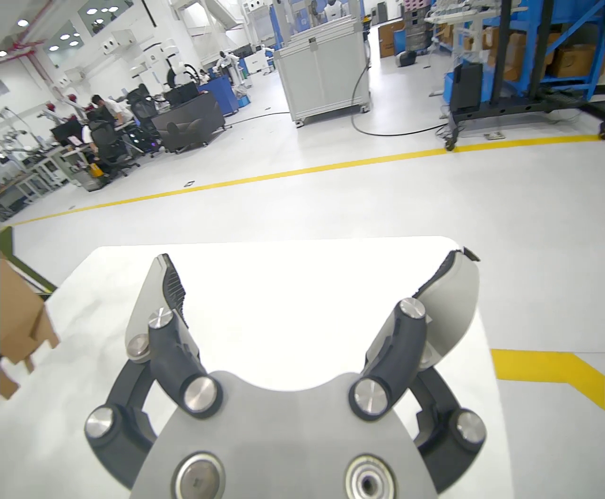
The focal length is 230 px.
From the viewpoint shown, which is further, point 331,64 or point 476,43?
point 331,64

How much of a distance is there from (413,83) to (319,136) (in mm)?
1994

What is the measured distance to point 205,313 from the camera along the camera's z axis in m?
0.420

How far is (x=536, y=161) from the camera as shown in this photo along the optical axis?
129.4 cm

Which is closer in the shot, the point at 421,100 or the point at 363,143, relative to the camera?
the point at 363,143

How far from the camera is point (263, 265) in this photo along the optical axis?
465 millimetres

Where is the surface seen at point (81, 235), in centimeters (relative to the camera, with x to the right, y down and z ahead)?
(-239.5, -7.8, 234.1)

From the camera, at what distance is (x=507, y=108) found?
154.6cm

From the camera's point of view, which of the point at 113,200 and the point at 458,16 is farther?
the point at 113,200

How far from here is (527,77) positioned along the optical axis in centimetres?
159.5

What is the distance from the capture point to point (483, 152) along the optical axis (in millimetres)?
1523

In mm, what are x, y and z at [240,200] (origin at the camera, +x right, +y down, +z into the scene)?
(-513, -368, 1982)

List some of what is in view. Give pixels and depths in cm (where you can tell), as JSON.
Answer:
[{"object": "table", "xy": [283, 284], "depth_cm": 41.4}, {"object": "carton", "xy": [21, 322]}]

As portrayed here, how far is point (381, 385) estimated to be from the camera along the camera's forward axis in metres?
0.059

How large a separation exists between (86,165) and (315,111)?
335.3 cm

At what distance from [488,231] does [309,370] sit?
1212 mm

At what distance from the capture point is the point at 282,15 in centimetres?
244.6

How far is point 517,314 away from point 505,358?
0.614 ft
